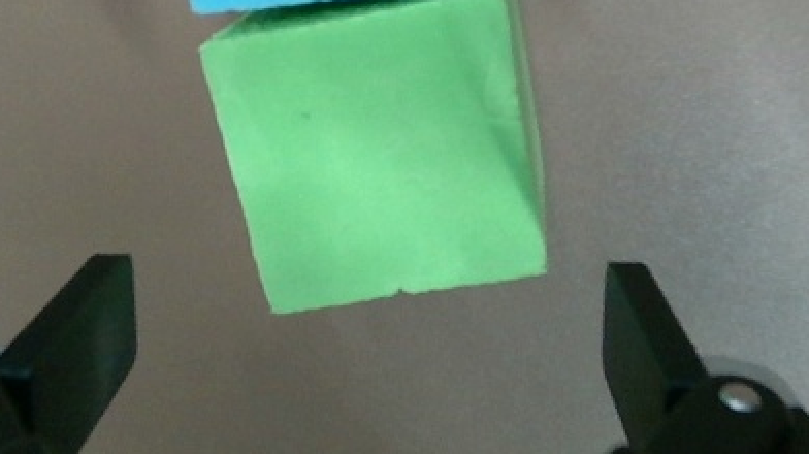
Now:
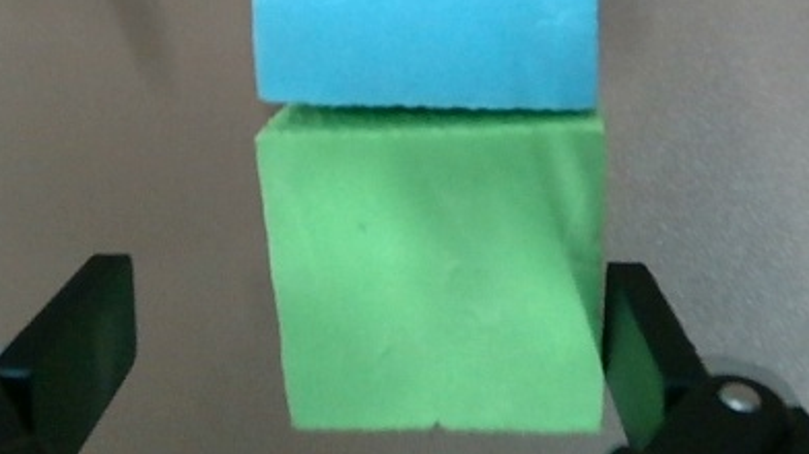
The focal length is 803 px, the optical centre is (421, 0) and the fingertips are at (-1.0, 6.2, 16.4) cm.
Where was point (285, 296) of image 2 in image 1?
[248, 191]
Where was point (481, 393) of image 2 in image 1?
[435, 254]
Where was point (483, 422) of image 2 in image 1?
[441, 281]
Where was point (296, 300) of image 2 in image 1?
[257, 193]
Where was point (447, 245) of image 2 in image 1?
[382, 122]
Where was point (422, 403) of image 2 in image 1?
[384, 272]
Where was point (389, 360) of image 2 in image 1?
[348, 236]
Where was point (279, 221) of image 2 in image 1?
[232, 122]
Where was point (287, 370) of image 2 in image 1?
[260, 262]
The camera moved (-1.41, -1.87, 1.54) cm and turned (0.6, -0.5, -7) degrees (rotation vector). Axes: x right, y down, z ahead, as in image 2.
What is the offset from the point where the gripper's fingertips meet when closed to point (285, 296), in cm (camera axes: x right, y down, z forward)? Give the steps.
Match in image 1: (248, 191)
Lens distortion: small
Corrected for the turn = (248, 191) rotated by (-0.6, 0.5, 7) degrees = (232, 177)
Disparity in y = 177 − 296 = -119 px
Pixels from centre = 177 − 0 = 177 px
Depth = (focal length × move down − pixels from centre × move ahead) / disparity = (803 × (-1.87) − 177 × 1.54) / (-119) = (-1501.61 − 272.58) / (-119) = -1774.19 / (-119) = 14.9 cm
Right of the camera = (x − centre x) × depth / focal length = (285 − 421) × 14.9 / 803 = -2.5 cm
Down from the camera = (y − centre y) × depth / focal length = (296 − 0) × 14.9 / 803 = 5.5 cm
Offset = (right, down, depth) − fingertips = (-2.5, 5.5, 14.9) − (-1.0, 6.2, 16.4) = (-1.5, -0.7, -1.5) cm
Would closing now pinch that exact spot? yes
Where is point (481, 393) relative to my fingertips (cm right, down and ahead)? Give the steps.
Match in image 1: (435, 254)
Lens distortion: small
Corrected for the turn = (435, 254) rotated by (-0.6, 0.5, 7) degrees = (410, 264)
Disparity in y = 264 − 393 = -129 px
Pixels from centre = 264 − 0 = 264 px
Depth = (focal length × move down − pixels from centre × move ahead) / disparity = (803 × (-1.87) − 264 × 1.54) / (-129) = (-1501.61 − 406.56) / (-129) = -1908.17 / (-129) = 14.8 cm
Right of the camera = (x − centre x) × depth / focal length = (481 − 421) × 14.8 / 803 = 1.1 cm
Down from the camera = (y − centre y) × depth / focal length = (393 − 0) × 14.8 / 803 = 7.2 cm
Offset = (right, down, depth) − fingertips = (1.1, 7.2, 14.8) − (-1.0, 6.2, 16.4) = (2.1, 1.0, -1.6) cm
Would closing now pinch that exact spot? maybe
